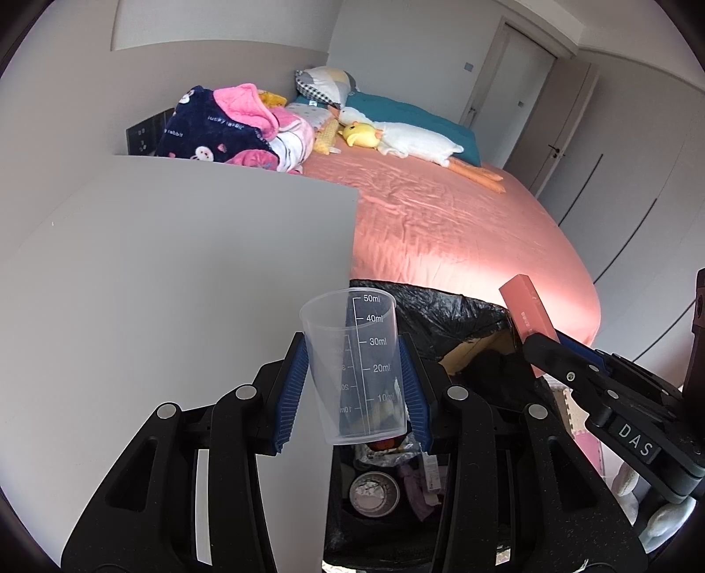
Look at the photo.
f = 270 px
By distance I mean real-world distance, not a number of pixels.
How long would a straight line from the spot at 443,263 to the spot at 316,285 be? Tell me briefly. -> About 0.694 metres.
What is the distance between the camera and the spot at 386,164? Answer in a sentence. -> That's 1.236 metres.
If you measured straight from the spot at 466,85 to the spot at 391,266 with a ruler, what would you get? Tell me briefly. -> Looks like 2.651 metres.
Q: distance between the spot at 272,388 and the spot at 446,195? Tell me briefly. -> About 1.269 metres apart.
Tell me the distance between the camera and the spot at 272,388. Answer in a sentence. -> The spot at 272,388 sits about 0.080 metres away.
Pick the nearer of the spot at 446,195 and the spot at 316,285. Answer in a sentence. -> The spot at 316,285 is in front.
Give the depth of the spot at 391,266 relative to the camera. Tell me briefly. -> About 0.857 metres from the camera.
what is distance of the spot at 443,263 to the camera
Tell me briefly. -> Around 0.859 metres.
